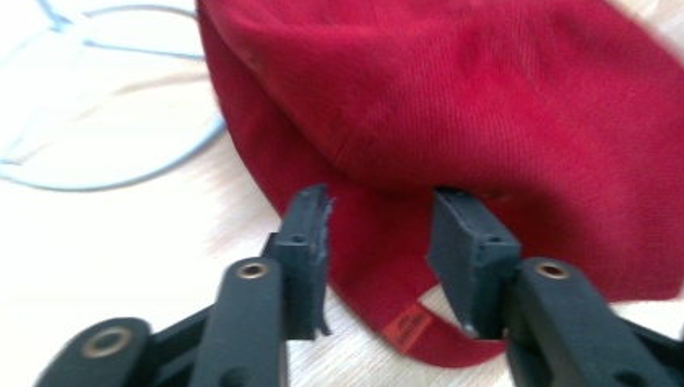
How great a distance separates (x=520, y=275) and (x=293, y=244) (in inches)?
1.73

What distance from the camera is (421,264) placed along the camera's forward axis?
13.1 cm

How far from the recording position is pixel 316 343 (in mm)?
131

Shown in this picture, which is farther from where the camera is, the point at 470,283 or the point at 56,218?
the point at 56,218

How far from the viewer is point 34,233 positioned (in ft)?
0.479

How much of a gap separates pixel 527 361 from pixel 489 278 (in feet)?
0.051

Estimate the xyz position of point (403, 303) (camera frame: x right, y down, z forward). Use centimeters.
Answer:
(2.4, 4.2, 13.4)

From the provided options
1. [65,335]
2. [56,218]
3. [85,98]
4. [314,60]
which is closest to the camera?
[314,60]

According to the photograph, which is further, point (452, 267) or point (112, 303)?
point (112, 303)

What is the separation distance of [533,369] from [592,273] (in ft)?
0.151

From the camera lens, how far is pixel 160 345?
2.38 inches

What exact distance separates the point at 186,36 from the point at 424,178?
0.623 feet

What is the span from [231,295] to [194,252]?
0.095 metres

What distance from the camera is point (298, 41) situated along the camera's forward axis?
0.281ft

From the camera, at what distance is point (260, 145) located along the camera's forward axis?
13.4cm

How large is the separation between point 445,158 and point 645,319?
0.372 ft

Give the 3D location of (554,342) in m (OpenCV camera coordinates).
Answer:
(0.031, 0.022, 0.051)

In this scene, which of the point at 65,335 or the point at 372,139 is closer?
the point at 372,139

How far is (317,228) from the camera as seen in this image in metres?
0.081

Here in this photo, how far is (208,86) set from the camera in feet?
0.629

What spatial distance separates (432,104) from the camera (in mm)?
90

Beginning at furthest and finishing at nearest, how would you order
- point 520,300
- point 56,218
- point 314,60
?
point 56,218 > point 314,60 > point 520,300

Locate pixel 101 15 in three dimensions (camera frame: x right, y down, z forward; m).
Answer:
(-0.148, -0.109, 0.216)
